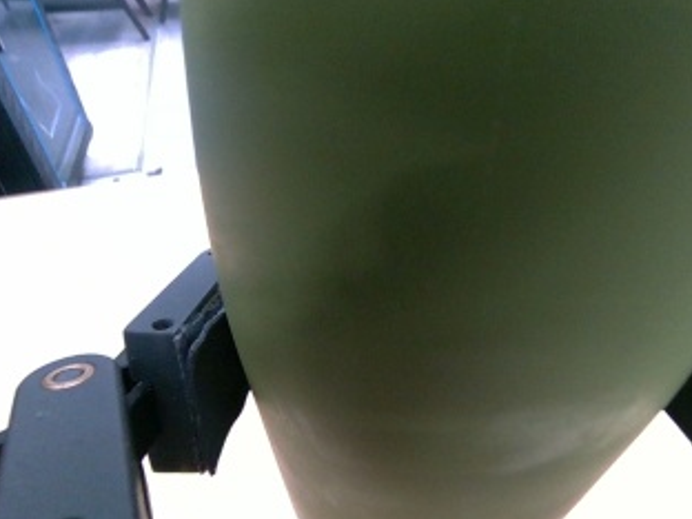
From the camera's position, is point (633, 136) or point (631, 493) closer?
point (633, 136)

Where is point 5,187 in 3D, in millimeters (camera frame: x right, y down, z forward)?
(-882, -188, 1328)

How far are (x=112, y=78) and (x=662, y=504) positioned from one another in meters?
2.77

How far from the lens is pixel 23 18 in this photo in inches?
60.18

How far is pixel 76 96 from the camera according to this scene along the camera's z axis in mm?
1817

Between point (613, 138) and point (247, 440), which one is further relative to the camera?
point (247, 440)

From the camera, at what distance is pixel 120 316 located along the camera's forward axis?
330mm

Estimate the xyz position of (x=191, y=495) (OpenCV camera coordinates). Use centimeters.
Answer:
(-7.4, 11.4, 23.8)

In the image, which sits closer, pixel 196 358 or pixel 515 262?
pixel 515 262

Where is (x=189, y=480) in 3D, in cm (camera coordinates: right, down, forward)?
(-7.6, 10.9, 24.4)

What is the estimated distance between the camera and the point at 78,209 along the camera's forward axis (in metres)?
0.43

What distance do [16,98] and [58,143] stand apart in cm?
32.4

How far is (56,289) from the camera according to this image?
353 millimetres

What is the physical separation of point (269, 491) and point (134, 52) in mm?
3031

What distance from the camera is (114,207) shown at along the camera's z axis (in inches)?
16.84

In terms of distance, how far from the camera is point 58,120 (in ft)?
5.35

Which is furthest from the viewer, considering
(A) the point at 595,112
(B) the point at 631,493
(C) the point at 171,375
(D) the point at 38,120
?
(D) the point at 38,120

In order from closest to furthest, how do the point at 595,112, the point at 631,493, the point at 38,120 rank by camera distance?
the point at 595,112, the point at 631,493, the point at 38,120

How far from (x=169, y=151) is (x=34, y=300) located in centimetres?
165.6

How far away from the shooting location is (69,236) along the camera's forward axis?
0.40 meters

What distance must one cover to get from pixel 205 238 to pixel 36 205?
16.3cm

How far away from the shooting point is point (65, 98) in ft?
5.63

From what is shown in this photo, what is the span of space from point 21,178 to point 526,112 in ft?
5.12
